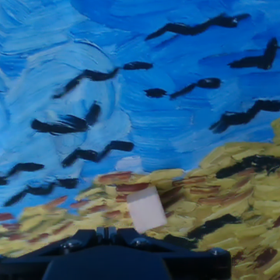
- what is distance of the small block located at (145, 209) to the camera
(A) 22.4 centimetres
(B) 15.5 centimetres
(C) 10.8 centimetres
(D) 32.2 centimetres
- D
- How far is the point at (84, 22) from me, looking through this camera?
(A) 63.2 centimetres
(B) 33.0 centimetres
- B
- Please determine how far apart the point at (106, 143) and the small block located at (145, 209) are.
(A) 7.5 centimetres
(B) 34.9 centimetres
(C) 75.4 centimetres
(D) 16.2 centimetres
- A
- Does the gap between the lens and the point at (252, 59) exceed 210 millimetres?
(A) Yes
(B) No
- A
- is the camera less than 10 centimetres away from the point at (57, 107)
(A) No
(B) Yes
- A
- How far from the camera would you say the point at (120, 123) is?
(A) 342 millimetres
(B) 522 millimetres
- A
